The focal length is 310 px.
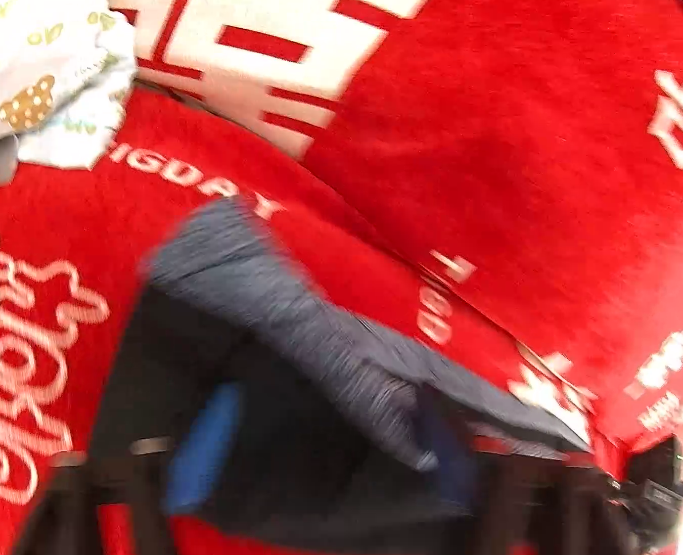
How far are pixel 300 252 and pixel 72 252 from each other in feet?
0.624

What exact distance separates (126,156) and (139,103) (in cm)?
7.9

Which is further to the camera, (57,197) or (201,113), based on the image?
(201,113)

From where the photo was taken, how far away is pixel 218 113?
267mm

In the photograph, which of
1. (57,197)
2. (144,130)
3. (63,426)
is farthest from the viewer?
(144,130)

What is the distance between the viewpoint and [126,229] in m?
0.197

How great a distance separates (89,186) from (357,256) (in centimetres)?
25.1

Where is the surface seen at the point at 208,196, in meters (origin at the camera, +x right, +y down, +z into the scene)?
(-0.112, -0.071, 0.244)

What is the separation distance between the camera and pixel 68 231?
16.9cm

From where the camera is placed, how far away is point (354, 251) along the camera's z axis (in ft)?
0.951

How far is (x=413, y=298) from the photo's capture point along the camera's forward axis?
304mm

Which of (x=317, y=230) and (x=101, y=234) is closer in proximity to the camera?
(x=101, y=234)

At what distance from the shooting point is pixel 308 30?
182 millimetres

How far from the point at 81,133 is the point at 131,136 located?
56mm

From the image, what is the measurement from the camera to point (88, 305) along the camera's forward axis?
16.3 centimetres

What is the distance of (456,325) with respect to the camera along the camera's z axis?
0.320 metres

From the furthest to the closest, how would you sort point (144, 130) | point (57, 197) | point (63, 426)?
point (144, 130), point (57, 197), point (63, 426)

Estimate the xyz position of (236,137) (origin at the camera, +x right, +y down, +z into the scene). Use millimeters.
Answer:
(-99, -138, 270)

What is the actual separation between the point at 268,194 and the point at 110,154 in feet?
0.517

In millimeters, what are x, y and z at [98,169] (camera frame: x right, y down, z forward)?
(-207, -99, 198)

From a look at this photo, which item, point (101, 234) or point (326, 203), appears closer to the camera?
point (101, 234)

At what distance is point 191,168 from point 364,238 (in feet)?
0.580

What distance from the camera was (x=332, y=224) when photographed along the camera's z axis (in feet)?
0.951
